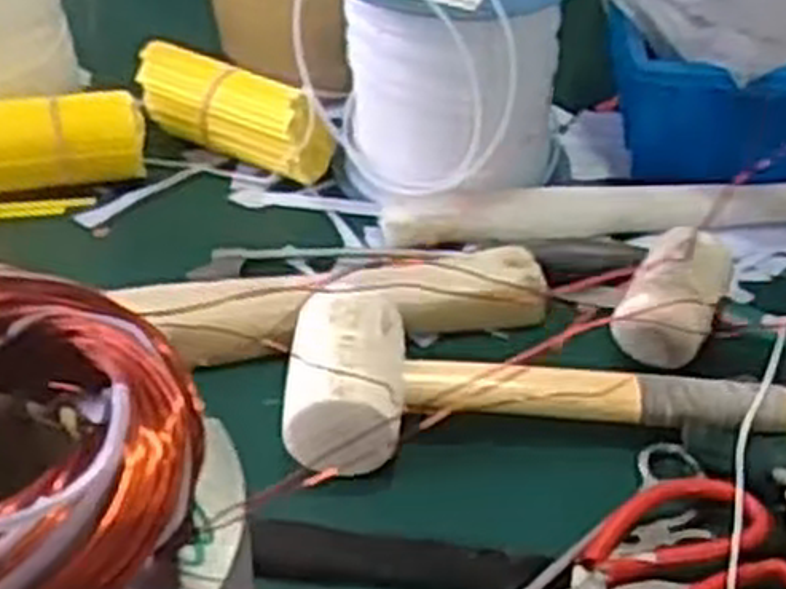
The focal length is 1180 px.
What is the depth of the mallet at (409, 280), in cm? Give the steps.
Edge pixels: (157, 327), (548, 284)
Actual span ≈ 20.6 cm
Span in pixels = √((548 − 157)² + (327 − 284)²) = 393 px
Depth = focal length × actual span ÷ span in pixels = 1180 × 20.6 ÷ 393 = 61.9 cm
